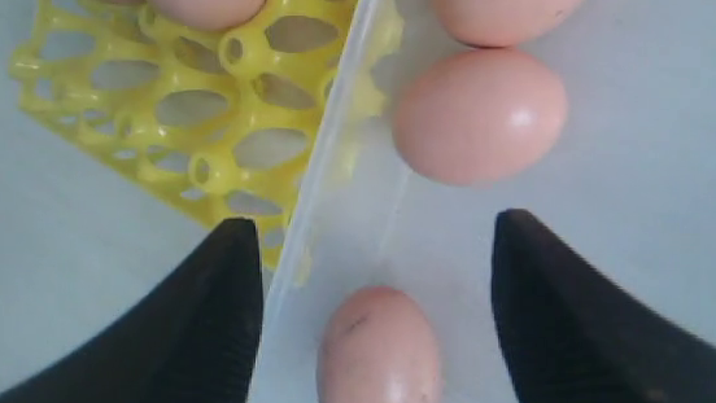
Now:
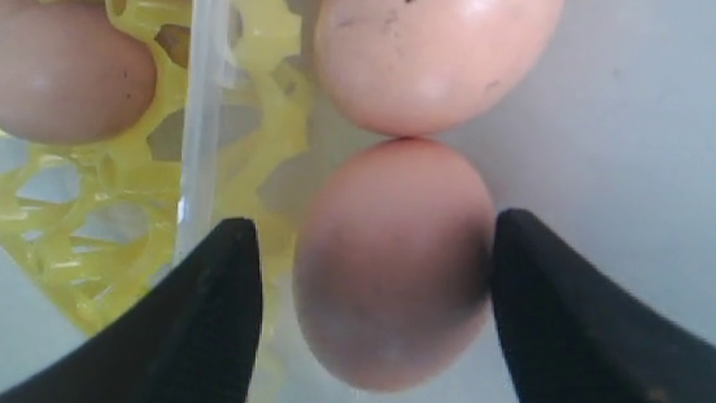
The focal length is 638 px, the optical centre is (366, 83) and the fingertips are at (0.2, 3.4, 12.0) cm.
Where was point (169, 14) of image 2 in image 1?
out of view
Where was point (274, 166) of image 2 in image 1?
[380, 58]
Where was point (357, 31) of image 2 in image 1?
out of view
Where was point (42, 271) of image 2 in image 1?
[124, 135]
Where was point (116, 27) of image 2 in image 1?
out of view
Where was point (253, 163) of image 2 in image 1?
[372, 54]
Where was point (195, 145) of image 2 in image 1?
[362, 33]
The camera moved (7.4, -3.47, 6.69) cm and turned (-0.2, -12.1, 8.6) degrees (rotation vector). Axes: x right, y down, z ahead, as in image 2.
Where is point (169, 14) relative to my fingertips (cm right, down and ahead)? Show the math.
Same point in image 1: out of view, so can't triangulate
Depth by eye: about 17.4 cm
Right of the camera = (x - centre x) * depth / focal length = (169 - 366) * 17.4 / 638 = -5.4 cm
Down from the camera = (y - centre y) * depth / focal length = (14 - 83) * 17.4 / 638 = -1.9 cm
Offset = (right, down, depth) - fingertips = (-5.4, -1.9, 17.4) - (0.2, 3.4, 12.0) = (-5.6, -5.3, 5.4) cm
Between the fingers? no
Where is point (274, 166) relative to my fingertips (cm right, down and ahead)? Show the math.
Same point in image 1: (380, 58)
Lens distortion: small
With the camera's turn undone = (380, 58) rotated by (0.2, 12.1, -8.6) degrees = (513, 43)
Shift in x = 513 - 274 = 239 px
Pixels from centre = 513 - 366 = 147 px
Depth = (focal length * move right - pixels from centre * move ahead) / shift = (638 * 7.4 - 147 * 6.69) / 239 = (4721.2 - 983.43) / 239 = 3737.77 / 239 = 15.6 cm
Right of the camera = (x - centre x) * depth / focal length = (274 - 366) * 15.6 / 638 = -2.2 cm
Down from the camera = (y - centre y) * depth / focal length = (166 - 83) * 15.6 / 638 = 2.0 cm
Offset = (right, down, depth) - fingertips = (-2.2, 2.0, 15.6) - (0.2, 3.4, 12.0) = (-2.4, -1.4, 3.6) cm
Between the fingers? no
